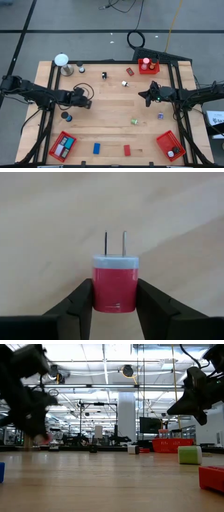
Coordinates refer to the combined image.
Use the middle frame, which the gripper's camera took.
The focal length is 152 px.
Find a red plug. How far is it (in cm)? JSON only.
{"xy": [114, 284], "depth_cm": 8.8}
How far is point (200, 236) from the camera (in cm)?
16.6
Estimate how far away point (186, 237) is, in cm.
16.2
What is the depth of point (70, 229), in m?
0.14
